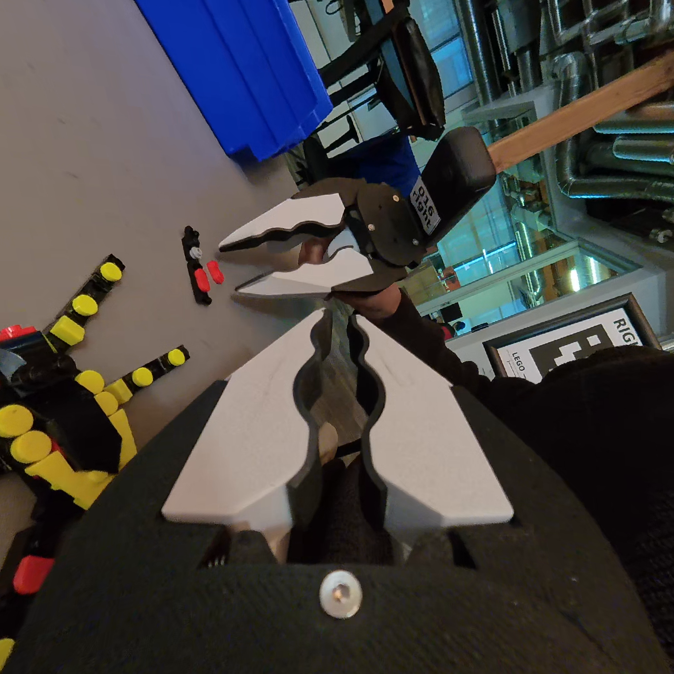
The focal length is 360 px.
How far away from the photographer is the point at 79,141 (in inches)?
7.26

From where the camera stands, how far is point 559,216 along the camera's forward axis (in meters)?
3.963

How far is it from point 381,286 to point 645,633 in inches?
9.60

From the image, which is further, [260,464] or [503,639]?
[260,464]

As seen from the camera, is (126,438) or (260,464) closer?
(260,464)

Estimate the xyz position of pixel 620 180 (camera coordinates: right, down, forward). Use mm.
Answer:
(2406, -1314, 3008)

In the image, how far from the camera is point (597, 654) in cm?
4.2

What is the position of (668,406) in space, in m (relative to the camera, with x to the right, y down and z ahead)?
(0.220, 0.047, 0.228)

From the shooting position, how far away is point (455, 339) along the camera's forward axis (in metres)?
3.126

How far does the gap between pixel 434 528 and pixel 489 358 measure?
2.686 feet

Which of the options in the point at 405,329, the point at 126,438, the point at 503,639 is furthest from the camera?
the point at 405,329

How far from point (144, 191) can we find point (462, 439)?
224 mm

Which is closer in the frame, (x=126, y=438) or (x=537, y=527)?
(x=537, y=527)

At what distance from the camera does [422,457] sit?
0.074m

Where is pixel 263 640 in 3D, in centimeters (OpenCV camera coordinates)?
(-0.9, 3.9, 4.4)

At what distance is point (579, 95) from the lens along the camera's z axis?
326.4cm

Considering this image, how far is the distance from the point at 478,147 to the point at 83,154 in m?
0.222

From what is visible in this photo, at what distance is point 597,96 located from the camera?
232.7cm

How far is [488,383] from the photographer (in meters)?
0.414

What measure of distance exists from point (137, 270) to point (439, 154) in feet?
0.659

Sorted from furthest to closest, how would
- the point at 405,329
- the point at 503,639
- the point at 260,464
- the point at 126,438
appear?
the point at 405,329 > the point at 126,438 > the point at 260,464 > the point at 503,639

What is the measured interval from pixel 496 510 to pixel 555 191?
4.763m

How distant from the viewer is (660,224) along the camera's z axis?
2961 mm
